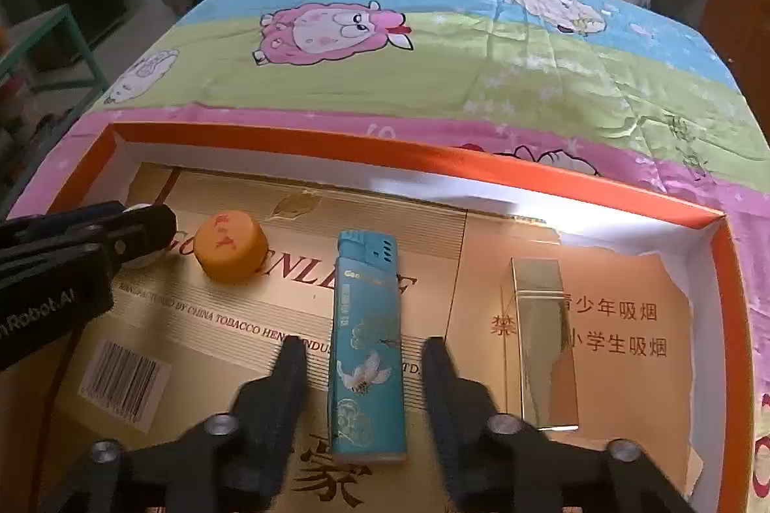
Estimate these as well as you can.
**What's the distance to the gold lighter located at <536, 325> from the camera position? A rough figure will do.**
12 centimeters, roughly.

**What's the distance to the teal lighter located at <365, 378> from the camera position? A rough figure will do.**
12 centimeters, roughly.

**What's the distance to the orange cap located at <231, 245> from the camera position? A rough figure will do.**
15 centimeters, roughly.

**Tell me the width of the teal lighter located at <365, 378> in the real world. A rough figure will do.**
Just about 2 centimeters.

